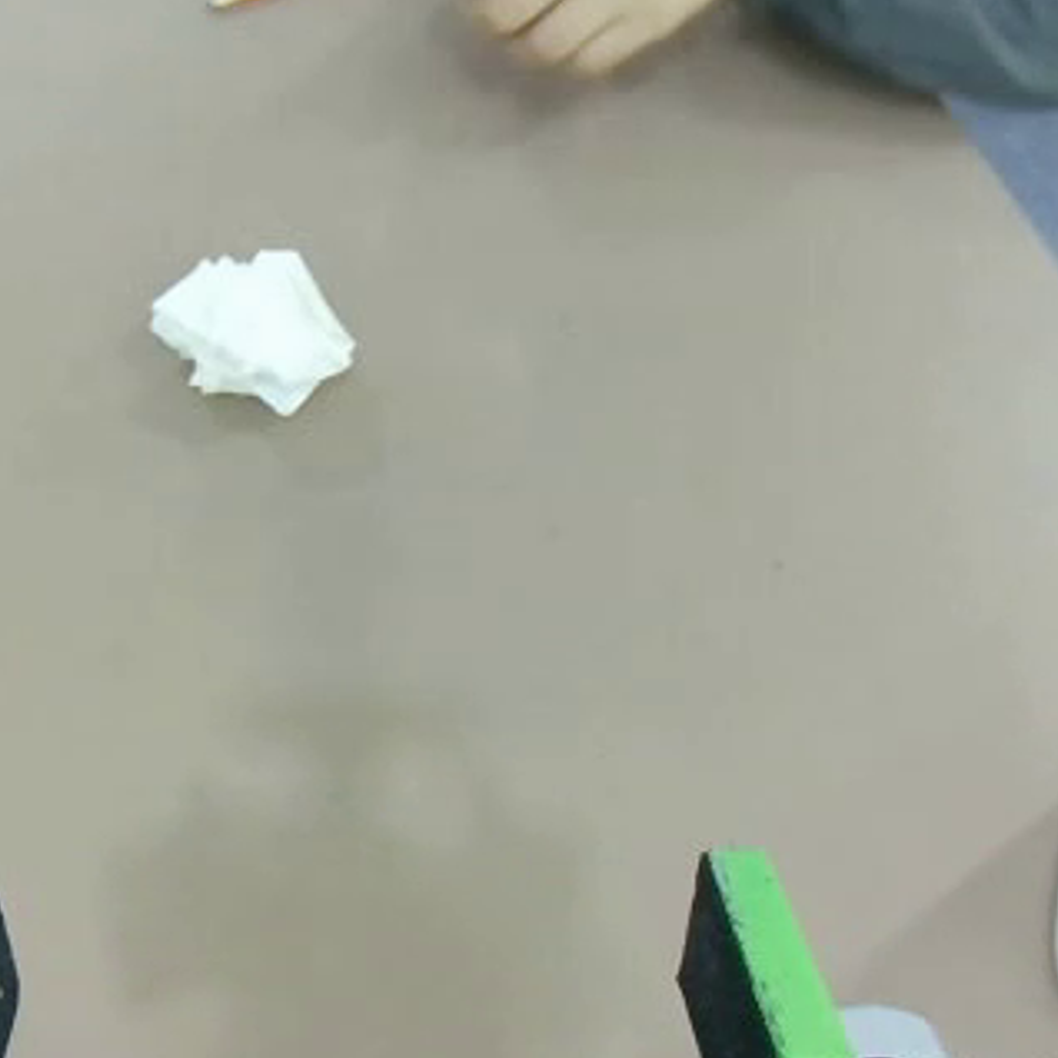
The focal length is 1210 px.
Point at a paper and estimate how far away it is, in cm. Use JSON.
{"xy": [257, 334], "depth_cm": 42.6}
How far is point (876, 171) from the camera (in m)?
0.48
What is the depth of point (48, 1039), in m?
0.41
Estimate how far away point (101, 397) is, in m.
0.45
